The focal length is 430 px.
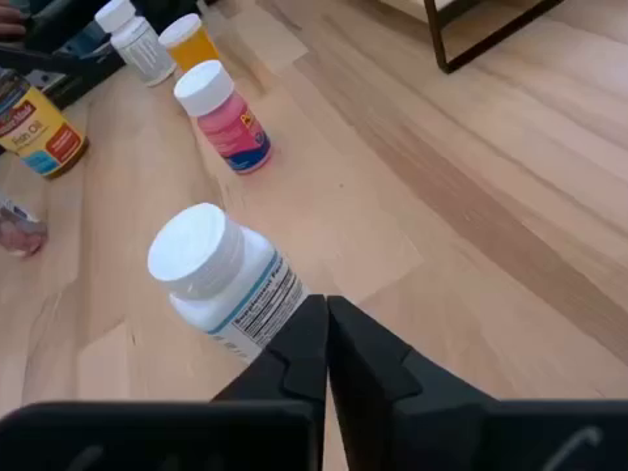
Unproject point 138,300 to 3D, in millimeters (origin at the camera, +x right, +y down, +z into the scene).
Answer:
(-126, 46, 295)

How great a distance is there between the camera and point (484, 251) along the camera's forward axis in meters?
0.213

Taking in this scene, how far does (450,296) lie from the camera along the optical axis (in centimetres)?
20.6

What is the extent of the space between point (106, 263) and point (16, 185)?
12.04 inches

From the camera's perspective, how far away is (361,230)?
0.824 feet

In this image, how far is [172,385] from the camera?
239 mm

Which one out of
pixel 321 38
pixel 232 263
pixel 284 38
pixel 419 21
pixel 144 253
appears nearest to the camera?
pixel 232 263

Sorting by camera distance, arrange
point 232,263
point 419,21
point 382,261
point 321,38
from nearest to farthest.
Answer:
point 232,263, point 382,261, point 419,21, point 321,38

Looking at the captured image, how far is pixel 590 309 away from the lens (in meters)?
0.179

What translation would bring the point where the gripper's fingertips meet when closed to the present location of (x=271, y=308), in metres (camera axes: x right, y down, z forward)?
(-0.023, 0.013, 0.078)

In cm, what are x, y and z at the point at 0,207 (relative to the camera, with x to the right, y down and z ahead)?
(-28.5, -2.6, 36.7)

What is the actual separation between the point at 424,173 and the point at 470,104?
0.060 metres

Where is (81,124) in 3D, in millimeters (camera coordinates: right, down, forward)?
(-316, -150, 557)

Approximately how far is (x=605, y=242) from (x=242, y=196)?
222 millimetres

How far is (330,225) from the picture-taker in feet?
0.865

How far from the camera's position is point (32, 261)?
0.392 m

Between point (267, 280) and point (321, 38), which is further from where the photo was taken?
point (321, 38)

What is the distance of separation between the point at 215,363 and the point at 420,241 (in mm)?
132

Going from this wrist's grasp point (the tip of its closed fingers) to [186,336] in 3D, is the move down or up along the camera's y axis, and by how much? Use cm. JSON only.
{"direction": "down", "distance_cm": 4.3}

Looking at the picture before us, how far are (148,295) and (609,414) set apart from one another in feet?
0.968

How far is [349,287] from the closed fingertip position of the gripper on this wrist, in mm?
123

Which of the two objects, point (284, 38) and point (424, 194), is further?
point (284, 38)

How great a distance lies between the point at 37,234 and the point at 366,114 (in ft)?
1.095

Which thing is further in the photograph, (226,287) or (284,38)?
(284,38)

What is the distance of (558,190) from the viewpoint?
0.216m

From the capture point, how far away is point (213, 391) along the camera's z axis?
22.6 centimetres

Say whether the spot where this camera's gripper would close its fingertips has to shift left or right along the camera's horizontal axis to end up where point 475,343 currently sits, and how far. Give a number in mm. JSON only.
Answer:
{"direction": "right", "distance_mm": 66}
